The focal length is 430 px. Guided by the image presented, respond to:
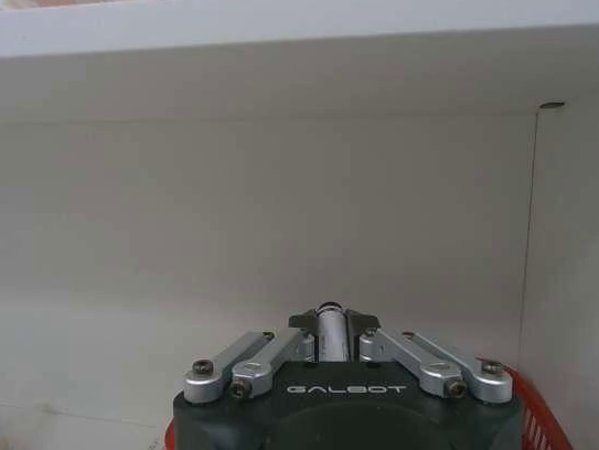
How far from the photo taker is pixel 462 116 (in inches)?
14.08

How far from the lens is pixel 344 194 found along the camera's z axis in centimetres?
39.1

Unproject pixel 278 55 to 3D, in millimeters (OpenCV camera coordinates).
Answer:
(-8, -67, 170)

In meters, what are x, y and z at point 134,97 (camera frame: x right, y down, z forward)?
(-0.105, -0.081, 0.276)

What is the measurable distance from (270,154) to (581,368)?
0.945 ft

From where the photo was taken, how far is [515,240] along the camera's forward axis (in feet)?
1.192

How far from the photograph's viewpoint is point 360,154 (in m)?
0.383

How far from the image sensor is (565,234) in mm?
281

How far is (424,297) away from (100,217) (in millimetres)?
333

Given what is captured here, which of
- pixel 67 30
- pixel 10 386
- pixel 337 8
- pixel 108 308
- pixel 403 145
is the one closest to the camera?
pixel 337 8

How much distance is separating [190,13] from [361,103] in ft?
0.534

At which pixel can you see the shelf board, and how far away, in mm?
(293, 24), 147 mm

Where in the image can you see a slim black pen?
(331, 343)

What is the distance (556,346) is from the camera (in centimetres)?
29.0

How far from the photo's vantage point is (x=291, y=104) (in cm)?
30.3

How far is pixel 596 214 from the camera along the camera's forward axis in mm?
235

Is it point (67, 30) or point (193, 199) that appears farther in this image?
point (193, 199)

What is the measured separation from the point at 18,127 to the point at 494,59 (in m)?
0.473

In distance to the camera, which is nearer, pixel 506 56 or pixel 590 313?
pixel 506 56
